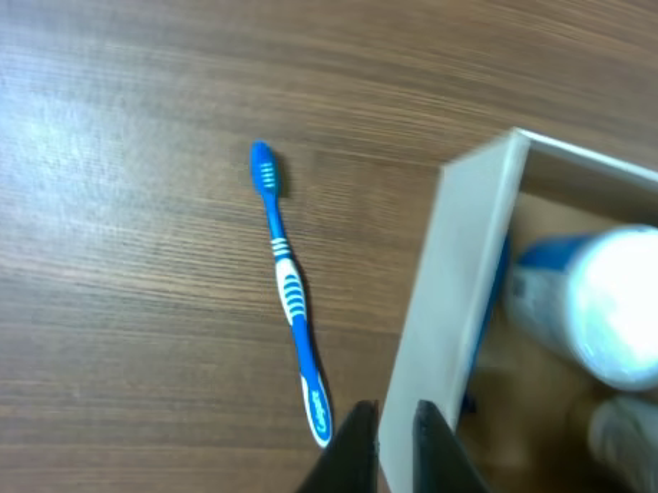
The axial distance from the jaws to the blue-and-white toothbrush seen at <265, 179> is 18.9 cm.
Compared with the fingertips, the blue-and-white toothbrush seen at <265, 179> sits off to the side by 7.7 cm to the left.
